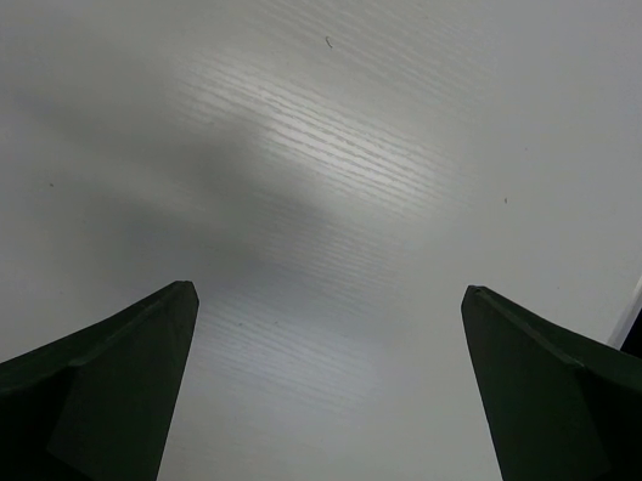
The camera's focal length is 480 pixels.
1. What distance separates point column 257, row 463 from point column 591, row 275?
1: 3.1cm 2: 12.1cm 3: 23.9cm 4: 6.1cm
3: 23.9cm
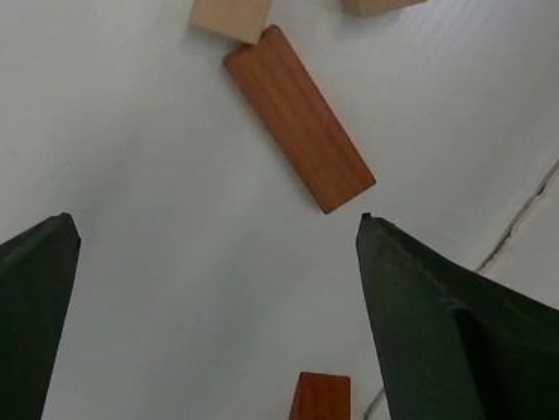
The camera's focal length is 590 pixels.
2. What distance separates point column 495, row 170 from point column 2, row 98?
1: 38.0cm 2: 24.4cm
2: 24.4cm
